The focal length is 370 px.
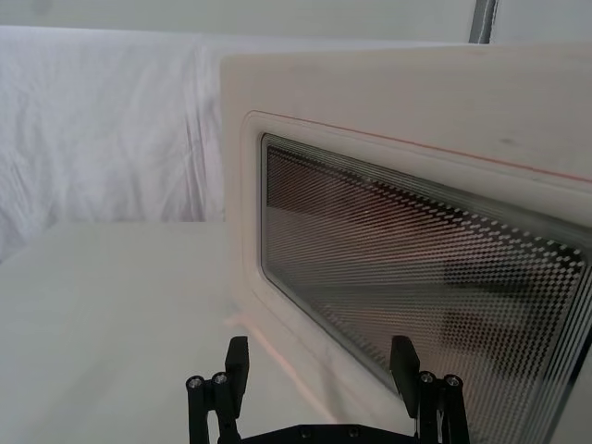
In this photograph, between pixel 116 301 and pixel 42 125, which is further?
pixel 42 125

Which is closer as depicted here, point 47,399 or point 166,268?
point 47,399

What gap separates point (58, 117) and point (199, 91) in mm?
246

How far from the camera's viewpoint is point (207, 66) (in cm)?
60.9

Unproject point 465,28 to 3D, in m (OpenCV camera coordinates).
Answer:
(0.384, -0.448, 0.834)

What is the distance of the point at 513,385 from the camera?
166 millimetres

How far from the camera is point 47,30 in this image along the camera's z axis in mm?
583

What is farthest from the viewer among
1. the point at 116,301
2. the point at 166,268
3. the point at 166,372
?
the point at 166,268

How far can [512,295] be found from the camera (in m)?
0.164

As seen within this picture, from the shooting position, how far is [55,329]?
1.221ft

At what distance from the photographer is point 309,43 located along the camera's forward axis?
612mm

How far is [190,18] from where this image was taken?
778 millimetres

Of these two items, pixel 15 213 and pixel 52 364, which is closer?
pixel 52 364

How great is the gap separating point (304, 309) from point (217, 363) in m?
0.111

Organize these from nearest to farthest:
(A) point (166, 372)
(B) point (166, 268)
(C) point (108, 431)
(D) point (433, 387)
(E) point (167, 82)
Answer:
1. (D) point (433, 387)
2. (C) point (108, 431)
3. (A) point (166, 372)
4. (B) point (166, 268)
5. (E) point (167, 82)

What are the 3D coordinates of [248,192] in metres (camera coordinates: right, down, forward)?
(-0.042, -0.026, 0.311)

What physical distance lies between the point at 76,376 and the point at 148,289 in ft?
0.447

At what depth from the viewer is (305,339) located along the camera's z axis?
0.939 feet

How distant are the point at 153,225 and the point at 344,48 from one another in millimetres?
437

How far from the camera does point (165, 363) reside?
1.092 ft

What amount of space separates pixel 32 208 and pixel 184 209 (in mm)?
275

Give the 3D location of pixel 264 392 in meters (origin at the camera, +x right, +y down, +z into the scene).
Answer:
(-0.029, 0.142, 0.305)

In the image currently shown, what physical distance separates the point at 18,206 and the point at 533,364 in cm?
80.4
